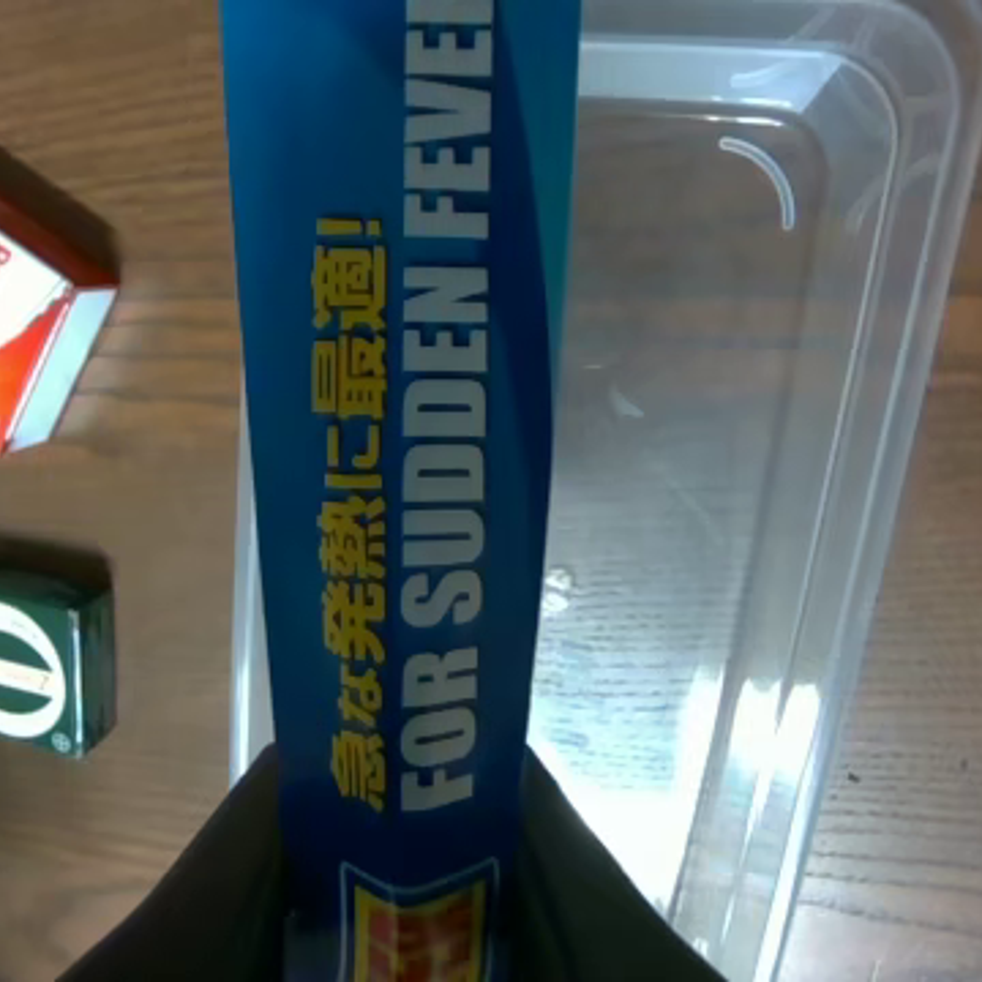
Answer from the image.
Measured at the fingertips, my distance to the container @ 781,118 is 22 cm.
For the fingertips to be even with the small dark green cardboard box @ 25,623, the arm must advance 20 cm.
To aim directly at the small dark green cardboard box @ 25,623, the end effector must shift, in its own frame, down.
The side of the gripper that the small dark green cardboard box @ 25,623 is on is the left.
